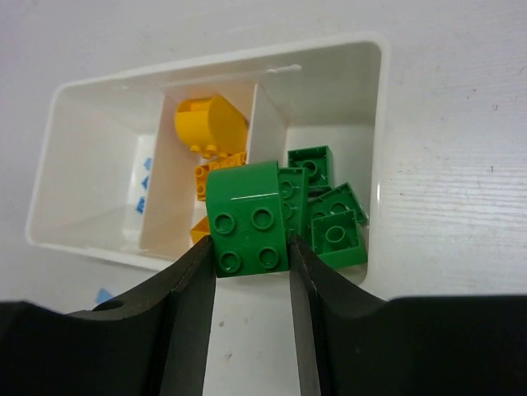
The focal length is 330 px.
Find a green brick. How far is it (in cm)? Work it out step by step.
Location: (339, 245)
Edge pixels: (331, 215), (343, 267)
Size in the image = sqrt((343 - 331)^2 + (267 - 215)^2) = 53 px
Physical size ≈ 3.7 cm
Distance from the camera = focal length * physical size / size in the image = 330 * 3.7 / 53 = 23.0 cm
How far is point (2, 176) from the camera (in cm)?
46.1
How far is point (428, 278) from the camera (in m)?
0.224
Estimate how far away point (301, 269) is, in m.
0.103
